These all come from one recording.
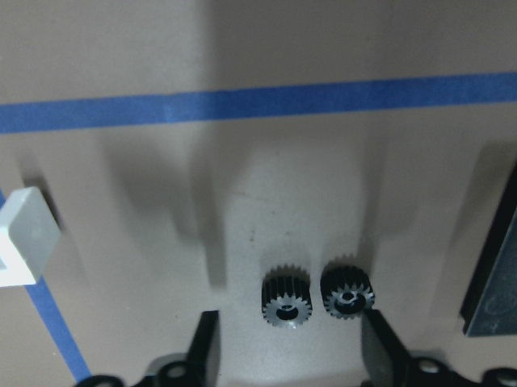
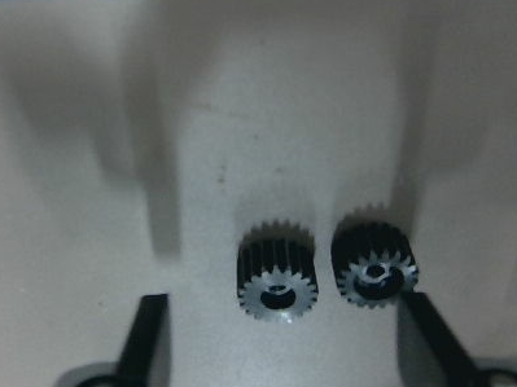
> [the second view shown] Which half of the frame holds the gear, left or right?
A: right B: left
A: right
